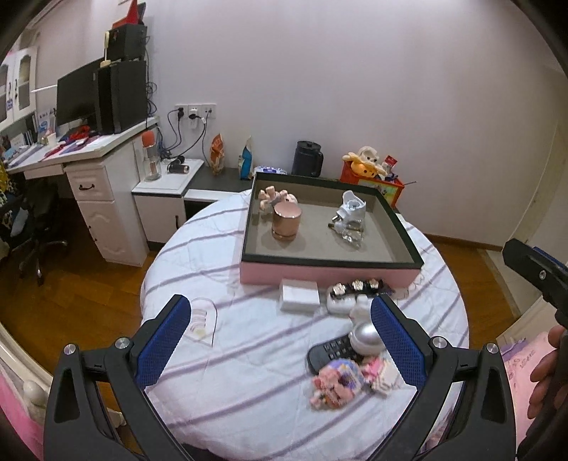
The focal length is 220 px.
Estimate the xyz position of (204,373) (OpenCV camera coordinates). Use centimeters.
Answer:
(-8.1, 15.4, 19.3)

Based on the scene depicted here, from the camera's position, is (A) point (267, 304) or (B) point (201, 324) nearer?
(B) point (201, 324)

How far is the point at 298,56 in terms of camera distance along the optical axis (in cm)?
84.8

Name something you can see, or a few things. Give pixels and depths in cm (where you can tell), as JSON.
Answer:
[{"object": "striped cloth", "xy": [249, 372], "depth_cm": 20.3}, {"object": "rose cylinder", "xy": [286, 222], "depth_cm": 34.4}, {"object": "white box", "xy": [299, 295], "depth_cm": 27.2}, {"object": "pink tray", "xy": [330, 273], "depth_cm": 28.5}, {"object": "desk", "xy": [89, 156]}, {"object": "clear card", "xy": [201, 323]}]

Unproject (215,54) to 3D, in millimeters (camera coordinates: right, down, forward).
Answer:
(-328, -932, 822)

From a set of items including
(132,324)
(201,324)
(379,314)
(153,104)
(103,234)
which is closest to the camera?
(379,314)

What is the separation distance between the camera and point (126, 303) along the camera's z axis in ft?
2.972

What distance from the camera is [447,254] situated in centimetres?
155.9

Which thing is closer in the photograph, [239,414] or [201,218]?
[239,414]

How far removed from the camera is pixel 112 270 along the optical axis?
3.372ft

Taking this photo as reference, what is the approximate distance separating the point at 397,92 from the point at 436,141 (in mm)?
446

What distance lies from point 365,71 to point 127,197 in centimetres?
140.4

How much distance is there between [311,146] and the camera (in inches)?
42.75

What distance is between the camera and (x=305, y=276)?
11.32 inches

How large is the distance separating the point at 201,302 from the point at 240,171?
971 millimetres

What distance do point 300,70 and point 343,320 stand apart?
1148 mm

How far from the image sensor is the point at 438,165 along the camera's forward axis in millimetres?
1200

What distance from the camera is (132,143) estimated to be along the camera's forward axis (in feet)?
2.765
